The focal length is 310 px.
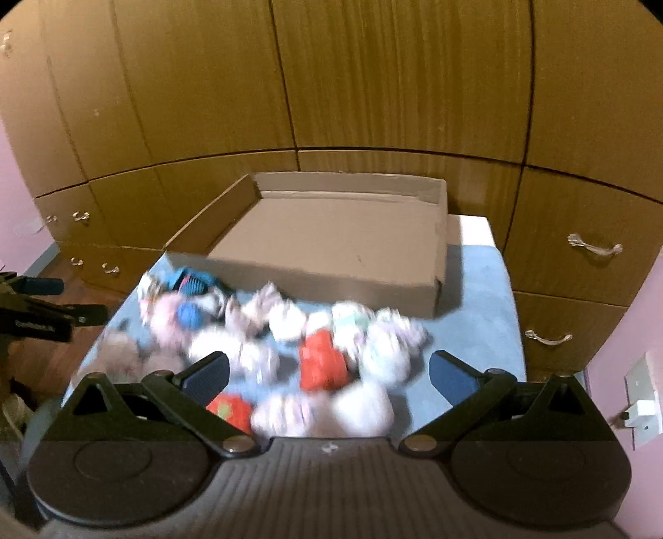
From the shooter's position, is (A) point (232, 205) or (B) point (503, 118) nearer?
(B) point (503, 118)

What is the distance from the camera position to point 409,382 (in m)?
0.221

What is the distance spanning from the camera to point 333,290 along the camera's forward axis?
0.269 metres

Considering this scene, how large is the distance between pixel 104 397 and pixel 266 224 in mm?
369

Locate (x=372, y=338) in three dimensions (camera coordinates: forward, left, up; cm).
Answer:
(22.2, -3.3, -3.8)

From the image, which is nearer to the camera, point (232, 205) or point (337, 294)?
point (337, 294)

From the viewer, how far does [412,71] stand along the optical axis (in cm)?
29.3

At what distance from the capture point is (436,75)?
11.29 inches

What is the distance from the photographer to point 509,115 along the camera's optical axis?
0.943ft

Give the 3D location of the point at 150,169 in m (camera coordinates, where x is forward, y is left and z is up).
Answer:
(0.502, 0.342, 0.227)

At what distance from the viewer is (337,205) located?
1.407 ft

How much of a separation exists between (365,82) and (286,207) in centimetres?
21.2

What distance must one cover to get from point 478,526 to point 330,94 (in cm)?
41.8

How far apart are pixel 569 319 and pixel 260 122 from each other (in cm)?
65.0

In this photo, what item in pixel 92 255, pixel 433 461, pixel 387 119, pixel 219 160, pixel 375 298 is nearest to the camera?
pixel 433 461

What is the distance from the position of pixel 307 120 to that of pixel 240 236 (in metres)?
0.182

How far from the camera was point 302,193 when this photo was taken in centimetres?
45.4

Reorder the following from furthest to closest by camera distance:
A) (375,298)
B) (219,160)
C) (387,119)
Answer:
(219,160) → (387,119) → (375,298)

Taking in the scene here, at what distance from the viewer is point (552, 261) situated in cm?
40.6

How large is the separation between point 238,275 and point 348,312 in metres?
0.117

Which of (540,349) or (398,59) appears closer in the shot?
(398,59)

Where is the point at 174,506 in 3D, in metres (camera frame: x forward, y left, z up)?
(0.038, 0.026, -0.037)

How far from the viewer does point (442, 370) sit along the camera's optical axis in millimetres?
110
